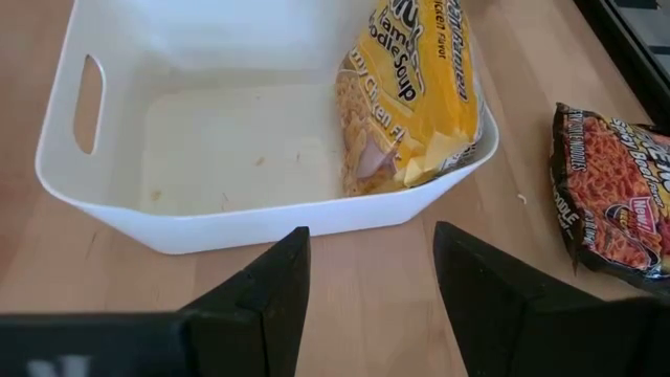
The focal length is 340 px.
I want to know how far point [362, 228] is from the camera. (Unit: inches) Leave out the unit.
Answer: 8.4
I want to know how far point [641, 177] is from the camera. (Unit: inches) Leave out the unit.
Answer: 8.9
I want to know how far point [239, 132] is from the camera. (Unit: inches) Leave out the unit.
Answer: 9.3
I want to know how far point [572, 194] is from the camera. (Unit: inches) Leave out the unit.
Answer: 8.8
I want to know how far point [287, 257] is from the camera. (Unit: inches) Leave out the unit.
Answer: 3.2
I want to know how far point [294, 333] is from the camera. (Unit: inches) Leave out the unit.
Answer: 3.2
